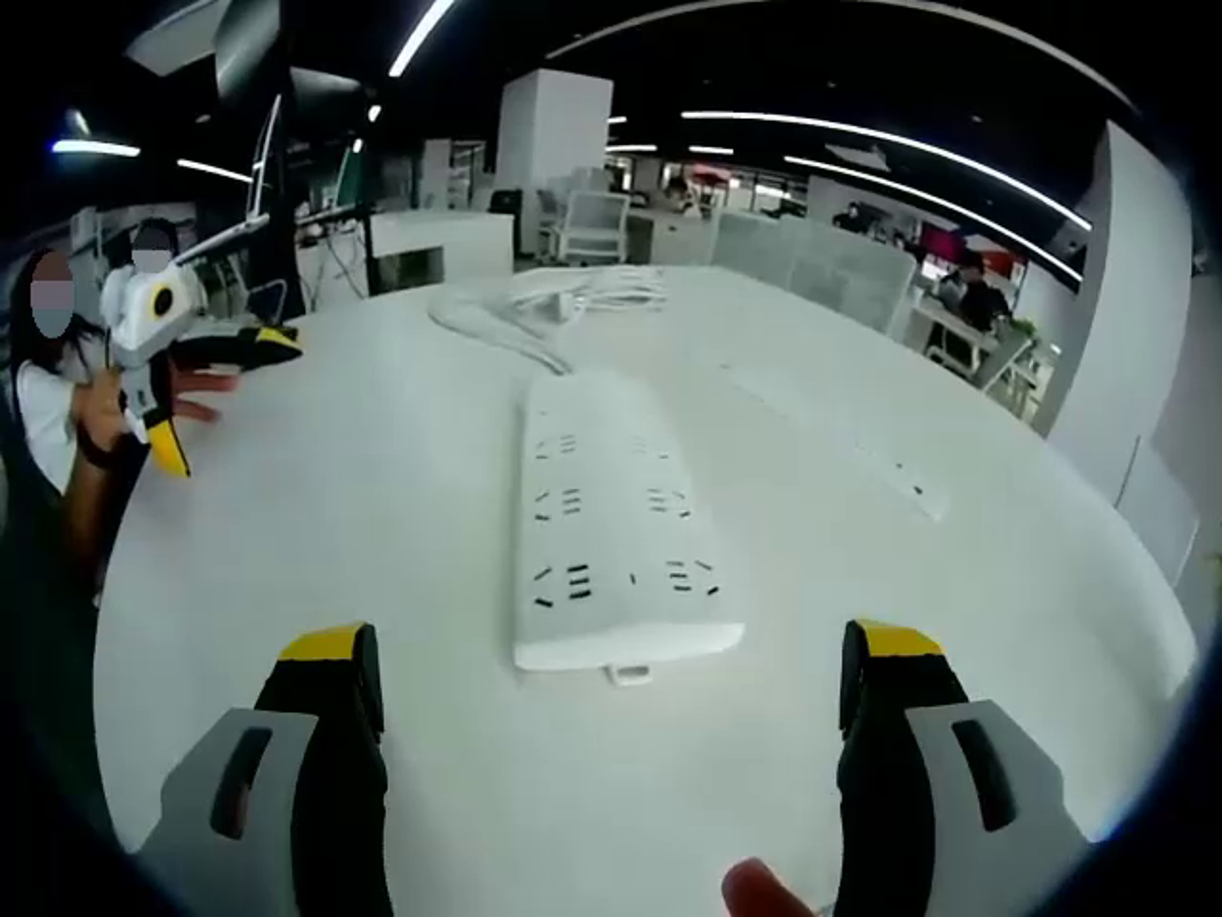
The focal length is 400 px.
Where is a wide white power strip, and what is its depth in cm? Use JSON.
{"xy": [621, 597], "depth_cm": 14.3}
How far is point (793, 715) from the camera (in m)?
0.131
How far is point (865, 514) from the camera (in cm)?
23.4
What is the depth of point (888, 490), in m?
0.260
